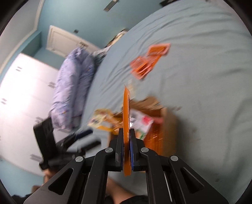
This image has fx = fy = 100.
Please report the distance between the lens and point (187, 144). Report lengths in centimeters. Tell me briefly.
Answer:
From the viewpoint of this photo, point (187, 144) is 18.4 centimeters away.
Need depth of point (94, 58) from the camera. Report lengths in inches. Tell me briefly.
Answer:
The estimated depth of point (94, 58) from the camera is 42.3 inches.
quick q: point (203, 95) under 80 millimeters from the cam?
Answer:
No.
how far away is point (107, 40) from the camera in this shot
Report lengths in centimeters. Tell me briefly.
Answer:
The estimated depth of point (107, 40) from the camera is 178.5 centimeters.
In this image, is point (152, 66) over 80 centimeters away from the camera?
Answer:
No.
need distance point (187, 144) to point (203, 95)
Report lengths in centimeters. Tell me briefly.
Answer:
Straight-line distance, point (187, 144) to point (203, 95): 12.6 centimeters.
